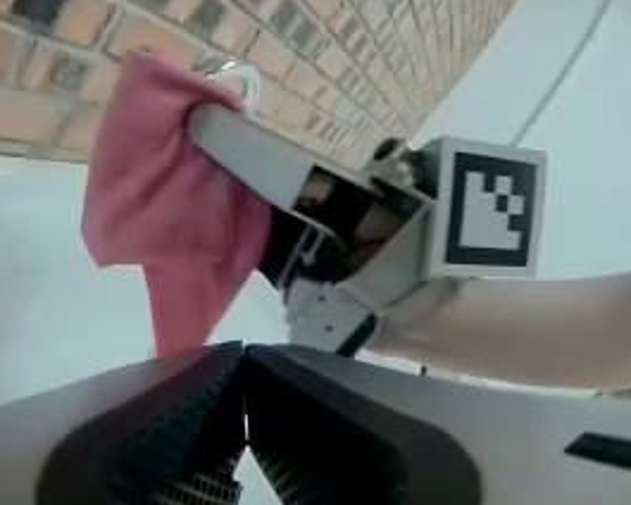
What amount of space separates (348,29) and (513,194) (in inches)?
21.59

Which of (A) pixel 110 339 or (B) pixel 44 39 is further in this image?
(A) pixel 110 339

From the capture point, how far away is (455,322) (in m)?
0.217

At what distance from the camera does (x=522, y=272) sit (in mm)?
178

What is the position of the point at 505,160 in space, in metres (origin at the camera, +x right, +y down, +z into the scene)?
(0.092, -0.040, 0.162)

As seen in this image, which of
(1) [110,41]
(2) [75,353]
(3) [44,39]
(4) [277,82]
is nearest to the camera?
(3) [44,39]

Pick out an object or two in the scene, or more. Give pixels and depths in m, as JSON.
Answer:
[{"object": "pink cloth", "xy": [179, 213], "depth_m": 0.187}]

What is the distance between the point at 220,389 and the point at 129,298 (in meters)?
0.354

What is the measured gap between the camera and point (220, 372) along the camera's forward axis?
3.81 inches

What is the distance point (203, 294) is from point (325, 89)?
594mm

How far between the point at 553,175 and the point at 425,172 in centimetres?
169.8

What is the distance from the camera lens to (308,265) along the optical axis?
197 millimetres

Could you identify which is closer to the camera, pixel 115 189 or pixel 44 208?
pixel 115 189

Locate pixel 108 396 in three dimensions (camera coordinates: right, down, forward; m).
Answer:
(-0.046, 0.035, 0.074)

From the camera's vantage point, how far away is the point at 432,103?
4.816ft

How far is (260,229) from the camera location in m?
0.199

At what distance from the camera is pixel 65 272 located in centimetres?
32.9

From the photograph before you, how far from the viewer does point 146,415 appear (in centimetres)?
7.0
